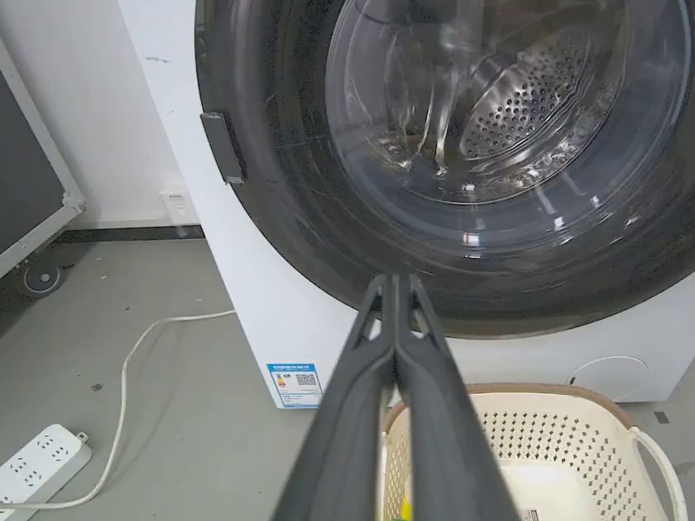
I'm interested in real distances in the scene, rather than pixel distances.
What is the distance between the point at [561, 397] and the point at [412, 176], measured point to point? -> About 32.8 cm.
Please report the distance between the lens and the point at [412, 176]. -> 42.0 cm.
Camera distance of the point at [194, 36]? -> Maybe 31.2 cm.
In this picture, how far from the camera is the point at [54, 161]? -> Estimated at 101.8 cm.
